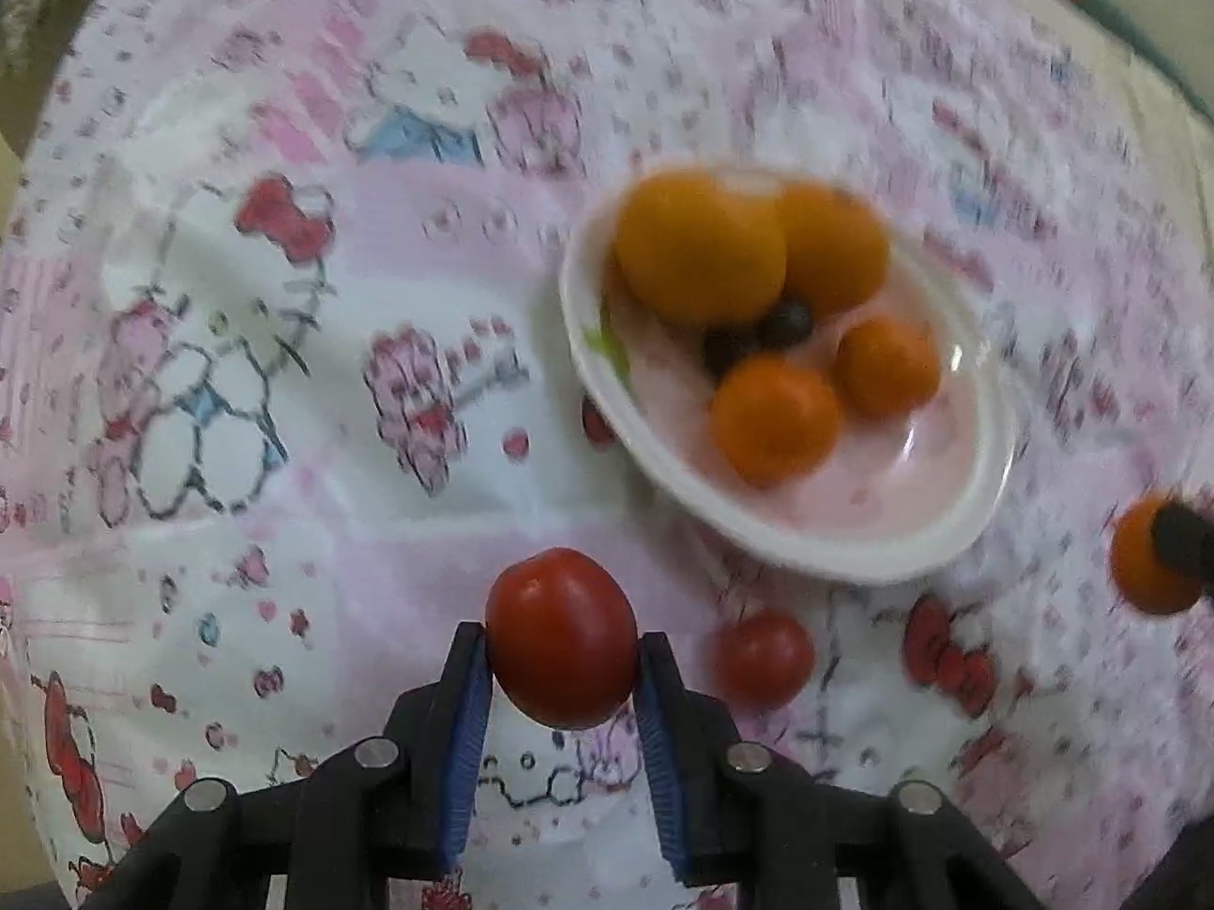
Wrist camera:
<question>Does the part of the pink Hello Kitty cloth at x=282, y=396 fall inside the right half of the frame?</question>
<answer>No.</answer>
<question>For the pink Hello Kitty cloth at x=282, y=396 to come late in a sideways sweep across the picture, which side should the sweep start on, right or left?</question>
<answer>Right.</answer>
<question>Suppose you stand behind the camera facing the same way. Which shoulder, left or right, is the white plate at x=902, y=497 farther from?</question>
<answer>Left.</answer>
